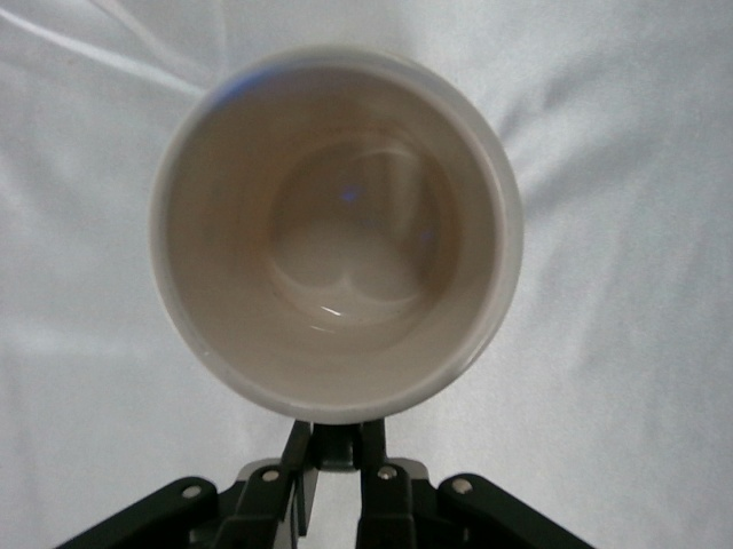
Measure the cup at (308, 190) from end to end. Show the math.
Actual span ~ 10.4 cm
Edge pixels: (235, 78), (439, 391)
Span in the image = sqrt((439 - 235)**2 + (391 - 78)**2) = 374 px
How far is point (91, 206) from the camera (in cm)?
21.8
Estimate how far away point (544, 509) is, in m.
0.233
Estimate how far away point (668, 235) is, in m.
0.214
